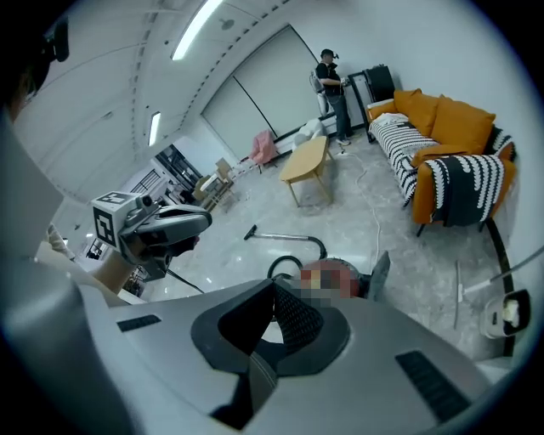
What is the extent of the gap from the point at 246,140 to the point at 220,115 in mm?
1122

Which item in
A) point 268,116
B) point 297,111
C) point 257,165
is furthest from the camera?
point 257,165

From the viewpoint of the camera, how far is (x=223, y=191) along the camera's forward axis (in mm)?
4276

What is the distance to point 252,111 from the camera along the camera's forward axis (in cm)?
276.4

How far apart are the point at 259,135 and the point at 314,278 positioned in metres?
3.718

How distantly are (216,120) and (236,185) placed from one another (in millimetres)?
2220

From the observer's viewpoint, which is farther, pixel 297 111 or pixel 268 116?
pixel 268 116

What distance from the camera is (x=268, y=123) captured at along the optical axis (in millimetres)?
2923

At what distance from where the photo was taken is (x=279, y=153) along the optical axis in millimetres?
3330

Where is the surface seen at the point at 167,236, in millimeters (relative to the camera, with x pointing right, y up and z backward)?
(-150, -25, -155)

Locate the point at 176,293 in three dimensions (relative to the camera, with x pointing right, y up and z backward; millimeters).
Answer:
(-1818, -1414, -1917)

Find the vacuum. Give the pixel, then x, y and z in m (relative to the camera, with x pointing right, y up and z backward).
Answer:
(332, 278), at (0.238, -0.230, -0.451)

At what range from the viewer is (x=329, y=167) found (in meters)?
1.738

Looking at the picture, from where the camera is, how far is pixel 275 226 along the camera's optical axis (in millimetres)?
1594

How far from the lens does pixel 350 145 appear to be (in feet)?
5.852

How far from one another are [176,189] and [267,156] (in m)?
4.770

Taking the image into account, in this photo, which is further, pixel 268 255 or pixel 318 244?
pixel 268 255

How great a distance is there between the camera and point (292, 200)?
1748mm
